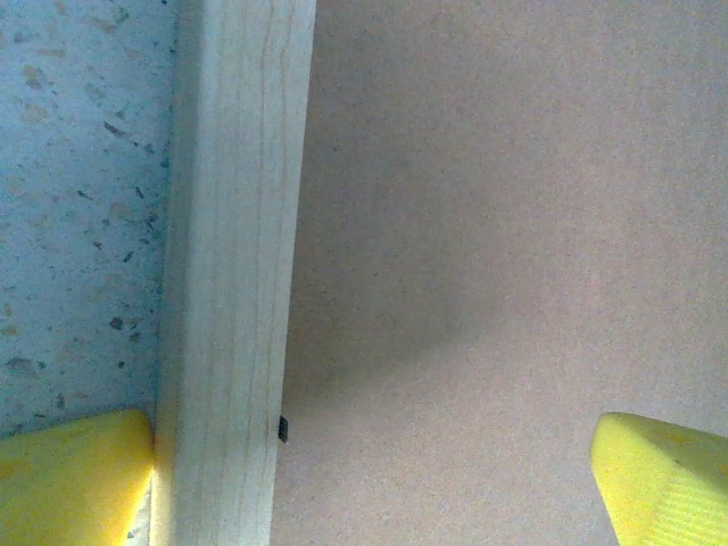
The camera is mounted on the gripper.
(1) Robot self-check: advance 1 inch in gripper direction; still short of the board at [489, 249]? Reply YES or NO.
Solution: YES
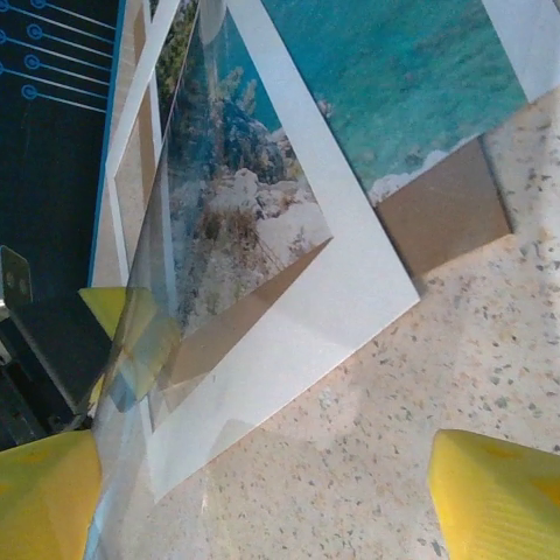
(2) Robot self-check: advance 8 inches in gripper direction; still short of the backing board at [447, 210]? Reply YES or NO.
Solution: NO
